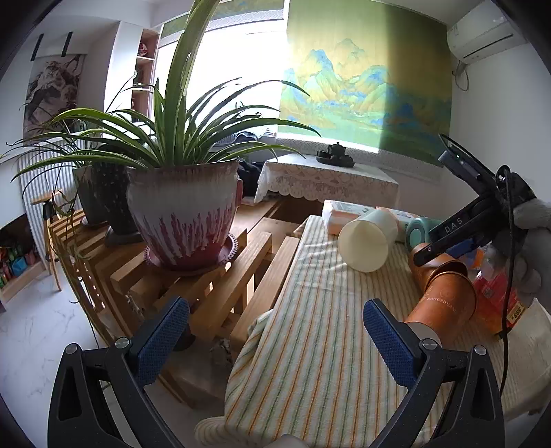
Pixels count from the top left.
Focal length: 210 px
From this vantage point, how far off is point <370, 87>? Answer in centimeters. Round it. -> 124
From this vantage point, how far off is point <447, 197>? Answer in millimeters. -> 1343
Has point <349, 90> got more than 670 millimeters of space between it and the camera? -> yes
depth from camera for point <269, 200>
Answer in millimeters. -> 1447
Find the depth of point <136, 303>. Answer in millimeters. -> 232
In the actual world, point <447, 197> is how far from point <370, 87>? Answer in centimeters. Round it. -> 111
